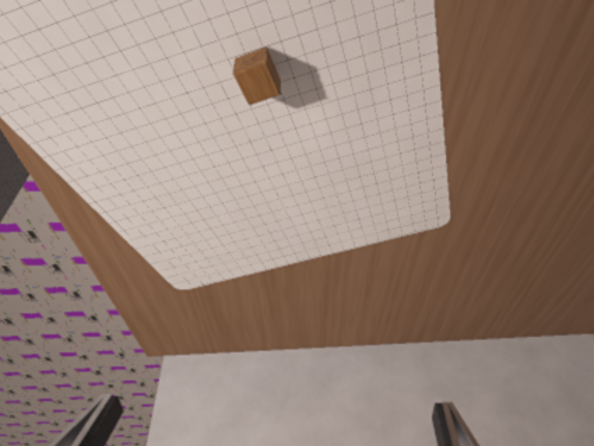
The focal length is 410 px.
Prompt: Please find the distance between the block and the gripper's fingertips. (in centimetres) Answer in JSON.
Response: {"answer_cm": 22.4}

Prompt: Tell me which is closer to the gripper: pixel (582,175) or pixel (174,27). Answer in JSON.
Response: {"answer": "pixel (174,27)"}

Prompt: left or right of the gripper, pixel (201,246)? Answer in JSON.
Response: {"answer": "left"}

